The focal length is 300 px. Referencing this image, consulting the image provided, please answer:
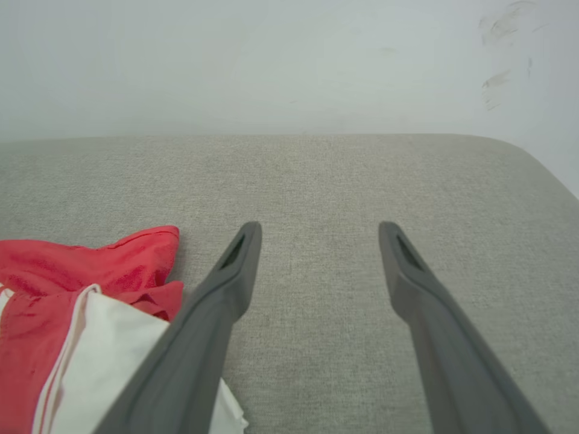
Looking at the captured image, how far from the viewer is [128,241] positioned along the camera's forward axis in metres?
0.252

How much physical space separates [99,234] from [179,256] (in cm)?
8.7

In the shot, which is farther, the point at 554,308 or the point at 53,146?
the point at 53,146

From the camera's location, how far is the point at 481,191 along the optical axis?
0.301 metres

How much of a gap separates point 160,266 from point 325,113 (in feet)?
1.460

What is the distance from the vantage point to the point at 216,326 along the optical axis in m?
0.076

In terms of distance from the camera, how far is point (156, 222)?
28.6 centimetres

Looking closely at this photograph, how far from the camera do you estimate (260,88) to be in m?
0.540

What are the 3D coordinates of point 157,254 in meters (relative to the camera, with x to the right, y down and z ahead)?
(-0.098, 0.028, 0.229)

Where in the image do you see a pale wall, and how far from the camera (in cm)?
(233,60), 51.1 cm

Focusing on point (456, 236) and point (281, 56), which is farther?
point (281, 56)

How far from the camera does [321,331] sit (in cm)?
20.1

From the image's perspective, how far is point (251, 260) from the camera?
96mm

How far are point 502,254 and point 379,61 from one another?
397mm

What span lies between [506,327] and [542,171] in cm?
26.4

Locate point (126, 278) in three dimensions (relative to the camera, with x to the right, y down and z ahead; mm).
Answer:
(-116, 44, 221)

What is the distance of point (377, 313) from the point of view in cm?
20.8

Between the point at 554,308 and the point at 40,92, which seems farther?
the point at 40,92
